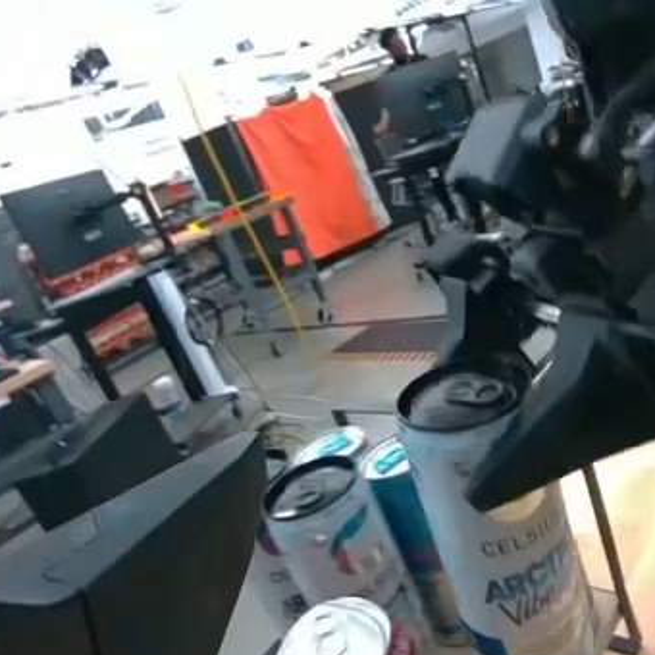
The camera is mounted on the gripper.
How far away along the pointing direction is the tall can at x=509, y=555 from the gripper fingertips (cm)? Approx. 11.3 centimetres.
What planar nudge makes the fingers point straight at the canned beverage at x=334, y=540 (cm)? Left 5.0 centimetres and down 13.9 centimetres.
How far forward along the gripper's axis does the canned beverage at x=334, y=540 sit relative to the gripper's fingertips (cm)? Approx. 16.4 centimetres.
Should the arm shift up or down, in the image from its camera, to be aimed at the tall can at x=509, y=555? Down.
